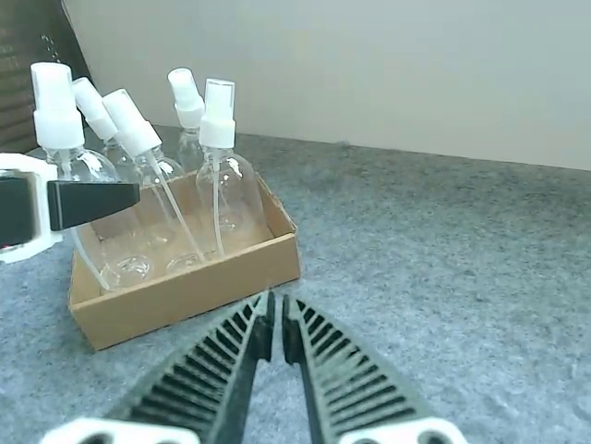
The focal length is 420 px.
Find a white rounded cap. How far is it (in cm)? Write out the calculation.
Pixel: (56, 116)
Edges: (49, 63), (61, 148)
Apparent size = sqrt((61 - 49)^2 + (148 - 63)^2) = 86 px
Real size: about 4.3 cm
Distance = focal length * real size / apparent size = 420 * 4.3 / 86 = 21.0 cm
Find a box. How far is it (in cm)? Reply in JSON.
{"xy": [112, 318], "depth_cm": 26.7}
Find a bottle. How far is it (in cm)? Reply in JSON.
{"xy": [89, 101], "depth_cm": 29.9}
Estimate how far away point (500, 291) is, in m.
0.276
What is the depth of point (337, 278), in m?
0.308
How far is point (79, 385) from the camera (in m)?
0.258
